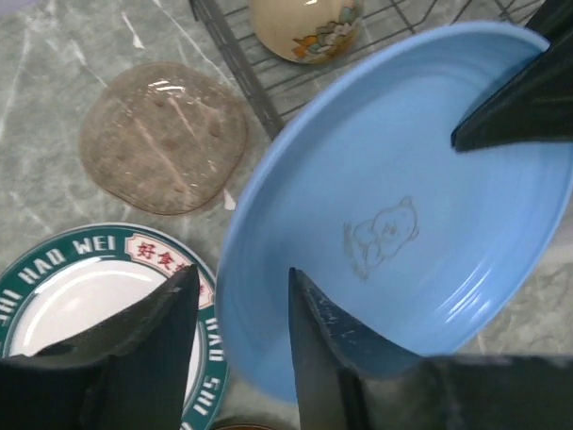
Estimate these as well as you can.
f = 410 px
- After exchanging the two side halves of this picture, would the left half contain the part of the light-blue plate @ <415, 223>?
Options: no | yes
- yes
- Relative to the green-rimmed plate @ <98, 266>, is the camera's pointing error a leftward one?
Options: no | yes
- no
